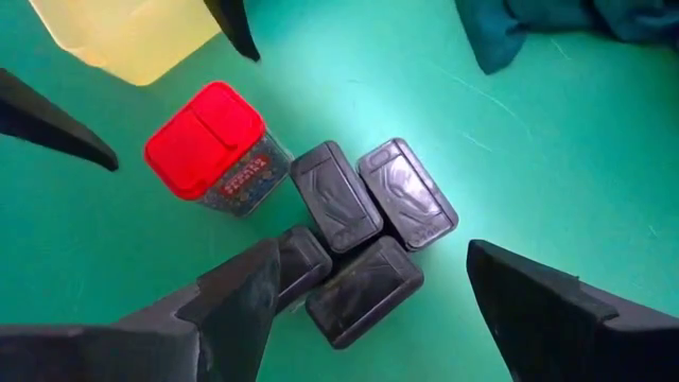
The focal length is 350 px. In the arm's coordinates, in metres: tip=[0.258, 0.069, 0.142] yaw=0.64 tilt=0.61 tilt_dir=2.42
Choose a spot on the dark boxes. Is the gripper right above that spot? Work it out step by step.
Dark boxes: at (361, 233)
Going straight down, the gripper lands at: (381, 260)
Offset right in the picture ≈ -0.011 m
Offset up in the picture ≈ 0.014 m
Picture right, in the arm's axes = (cos(yaw), sin(yaw)) = (cos(0.64), sin(0.64)) = (0.802, 0.597)
Picture up, in the arm's axes = (-sin(yaw), cos(yaw)) = (-0.597, 0.802)
Move = offset right × picture right + offset up × picture up = -0.011 × (0.802, 0.597) + 0.014 × (-0.597, 0.802) = (-0.017, 0.005) m
Goal = tip + move = (0.258, 0.069) + (-0.017, 0.005) = (0.241, 0.074) m
Distance to move = √((-0.017)² + 0.005²) = 0.018 m
Lined up (within 0.02 m)? 0.018 < 0.02, so yes
